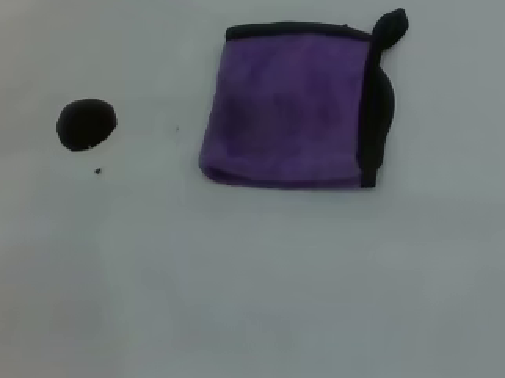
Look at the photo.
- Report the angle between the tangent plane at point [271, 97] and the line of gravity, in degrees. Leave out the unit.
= 85
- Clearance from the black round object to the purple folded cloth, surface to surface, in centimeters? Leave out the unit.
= 6.1
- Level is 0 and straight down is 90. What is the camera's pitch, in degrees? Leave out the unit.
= 56
